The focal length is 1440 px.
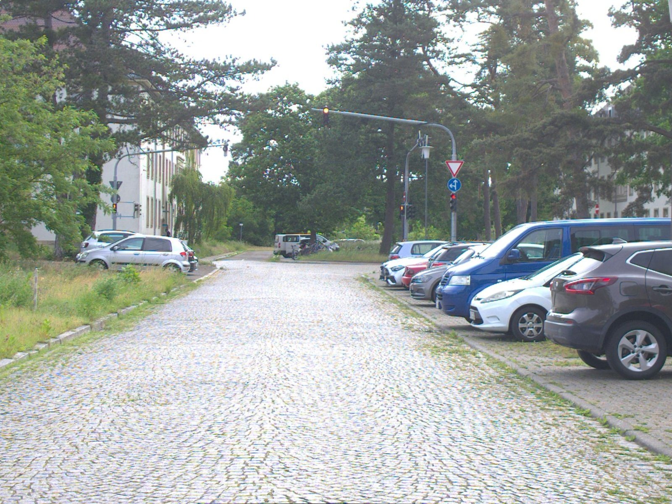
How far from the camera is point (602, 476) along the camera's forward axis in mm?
9629

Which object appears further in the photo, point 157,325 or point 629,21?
point 629,21

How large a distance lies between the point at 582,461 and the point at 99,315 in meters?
15.6

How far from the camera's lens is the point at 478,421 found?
1227cm

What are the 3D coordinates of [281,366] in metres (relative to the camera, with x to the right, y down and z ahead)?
(-0.63, 1.32, 16.78)

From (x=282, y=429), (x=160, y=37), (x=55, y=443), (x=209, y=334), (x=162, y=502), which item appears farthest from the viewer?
(x=160, y=37)

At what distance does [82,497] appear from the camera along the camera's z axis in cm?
840

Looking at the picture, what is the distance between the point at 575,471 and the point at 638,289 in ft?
22.5

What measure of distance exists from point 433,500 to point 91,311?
17.2 meters

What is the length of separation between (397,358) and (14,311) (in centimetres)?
727

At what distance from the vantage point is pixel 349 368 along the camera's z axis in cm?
1668

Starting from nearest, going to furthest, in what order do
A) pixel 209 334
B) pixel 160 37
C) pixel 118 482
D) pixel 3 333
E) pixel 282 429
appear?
pixel 118 482
pixel 282 429
pixel 3 333
pixel 209 334
pixel 160 37

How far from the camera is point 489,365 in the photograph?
62.0 feet

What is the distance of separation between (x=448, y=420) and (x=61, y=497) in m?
4.63

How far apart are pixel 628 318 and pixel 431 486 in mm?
7994

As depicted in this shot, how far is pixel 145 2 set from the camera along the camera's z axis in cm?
6557

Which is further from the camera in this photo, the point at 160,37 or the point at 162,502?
the point at 160,37

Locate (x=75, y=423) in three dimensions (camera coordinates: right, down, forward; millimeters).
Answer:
(-2122, 1389, 11686)

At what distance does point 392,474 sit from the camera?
931 centimetres

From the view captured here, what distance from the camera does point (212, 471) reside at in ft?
30.6

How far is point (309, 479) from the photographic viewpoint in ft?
29.6

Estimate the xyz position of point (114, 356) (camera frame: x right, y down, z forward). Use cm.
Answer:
(-284, 133, 1841)

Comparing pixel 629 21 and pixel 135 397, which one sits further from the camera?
pixel 629 21
